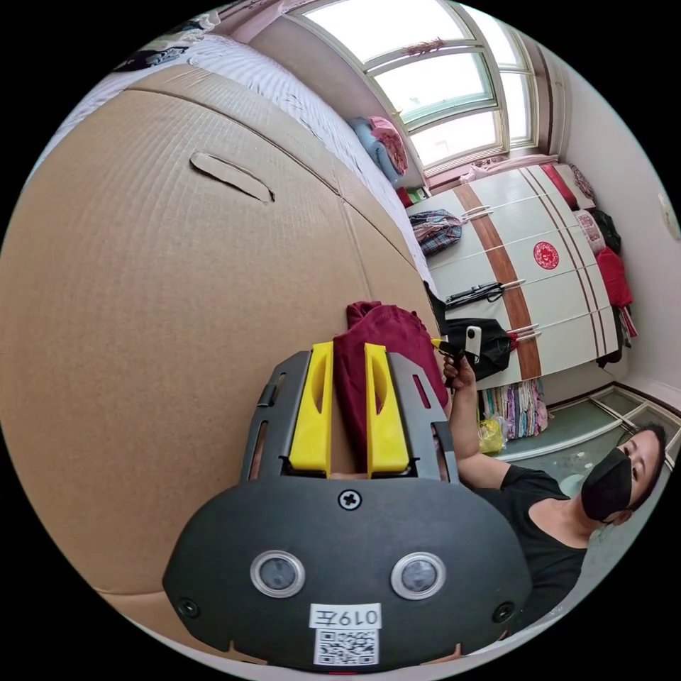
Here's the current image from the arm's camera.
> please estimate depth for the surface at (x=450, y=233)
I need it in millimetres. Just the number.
3332
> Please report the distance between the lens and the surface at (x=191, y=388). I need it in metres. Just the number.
0.194
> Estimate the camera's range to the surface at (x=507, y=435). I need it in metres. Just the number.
3.090
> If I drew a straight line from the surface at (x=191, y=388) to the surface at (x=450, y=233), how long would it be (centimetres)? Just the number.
453.1
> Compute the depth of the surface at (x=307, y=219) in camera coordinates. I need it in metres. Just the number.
0.477
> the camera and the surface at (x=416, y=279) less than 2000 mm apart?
yes
